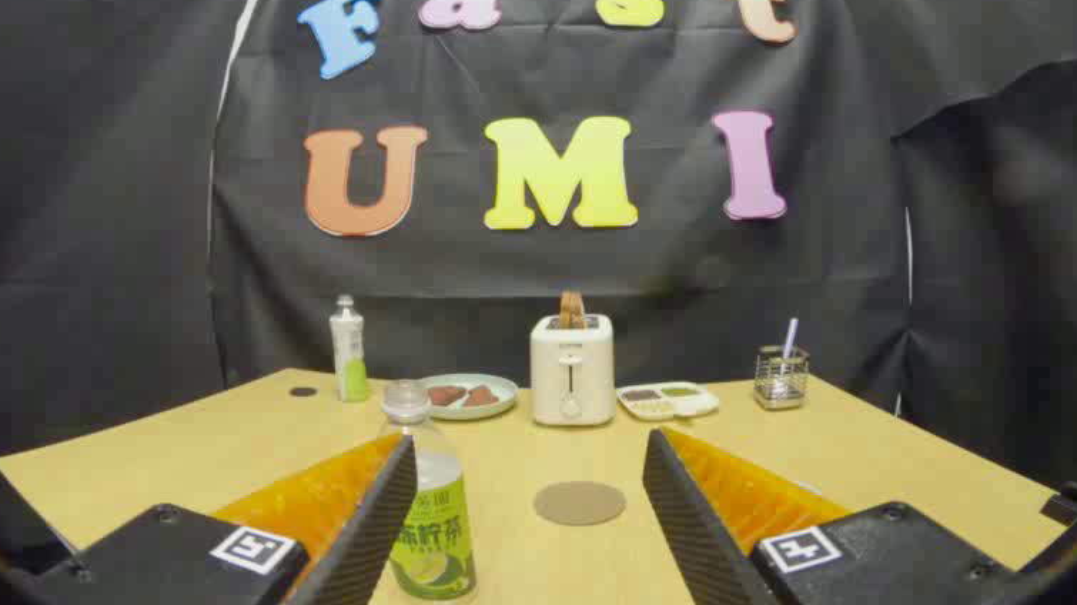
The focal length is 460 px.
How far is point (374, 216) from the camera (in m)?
0.977
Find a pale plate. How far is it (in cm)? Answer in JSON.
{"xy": [471, 381], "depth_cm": 83.1}
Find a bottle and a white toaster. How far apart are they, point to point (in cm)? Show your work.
Bottle: pixel (432, 552), depth ≈ 20.5 cm
White toaster: pixel (572, 353), depth ≈ 63.3 cm
Gap across the image ≈ 11.6 cm
Depth gap = 63.3 − 20.5 = 42.8 cm
Distance = √(gap across the image² + depth gap²) = √(11.6² + 42.8²) = 44.3 cm
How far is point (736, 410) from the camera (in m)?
0.647
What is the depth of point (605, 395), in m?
0.637
